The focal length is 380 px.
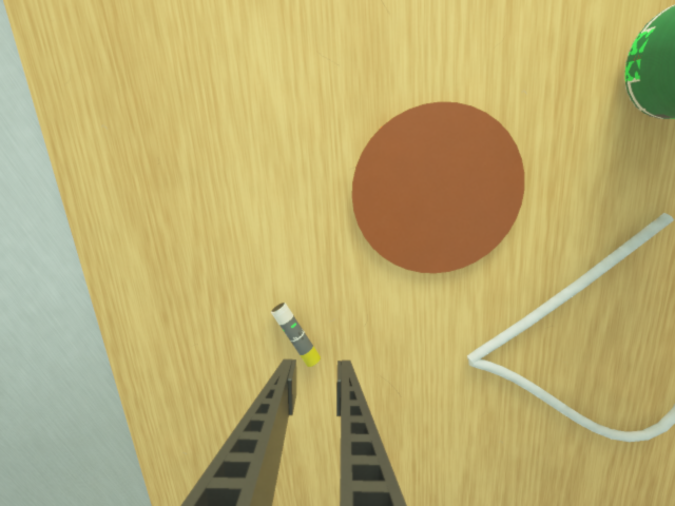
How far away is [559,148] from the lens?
0.204 m

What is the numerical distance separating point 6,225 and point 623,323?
385mm

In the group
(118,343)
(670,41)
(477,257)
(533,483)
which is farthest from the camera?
(533,483)

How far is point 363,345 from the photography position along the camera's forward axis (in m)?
0.245

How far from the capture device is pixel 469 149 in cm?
20.2

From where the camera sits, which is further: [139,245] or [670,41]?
[139,245]

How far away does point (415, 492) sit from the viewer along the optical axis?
280 mm

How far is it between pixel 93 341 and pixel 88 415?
0.209 feet

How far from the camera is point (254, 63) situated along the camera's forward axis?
19.7 centimetres

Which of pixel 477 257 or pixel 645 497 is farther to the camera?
pixel 645 497

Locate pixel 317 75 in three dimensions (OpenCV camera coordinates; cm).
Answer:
(-1.0, -9.3, 19.7)

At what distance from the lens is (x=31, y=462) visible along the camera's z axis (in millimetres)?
287

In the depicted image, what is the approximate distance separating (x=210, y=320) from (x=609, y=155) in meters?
0.252

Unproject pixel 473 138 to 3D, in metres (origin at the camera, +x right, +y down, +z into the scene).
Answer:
(0.072, -0.061, 0.201)

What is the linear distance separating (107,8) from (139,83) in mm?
37

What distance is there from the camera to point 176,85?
0.201 metres

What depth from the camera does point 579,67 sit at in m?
0.193
